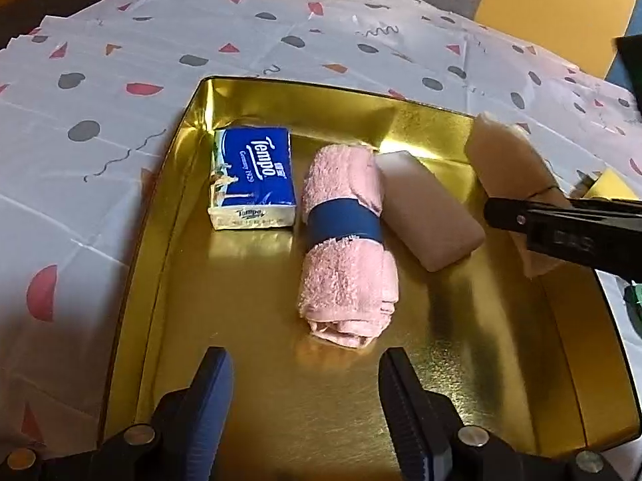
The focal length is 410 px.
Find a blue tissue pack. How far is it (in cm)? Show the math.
Location: (253, 175)
Edges: (211, 178), (292, 176)
Size in the image = sqrt((292 - 211)^2 + (178 - 176)^2) = 81 px
Real size ≈ 5.1 cm
Depth = focal length * real size / size in the image = 410 * 5.1 / 81 = 25.8 cm
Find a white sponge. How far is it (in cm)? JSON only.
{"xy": [430, 209], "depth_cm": 27.1}
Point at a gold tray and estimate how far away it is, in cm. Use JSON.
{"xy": [480, 368], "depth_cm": 22.8}
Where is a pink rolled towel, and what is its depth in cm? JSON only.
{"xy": [347, 262], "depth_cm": 20.9}
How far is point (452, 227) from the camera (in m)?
0.27
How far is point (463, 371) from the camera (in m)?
0.23
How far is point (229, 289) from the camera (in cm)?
23.5
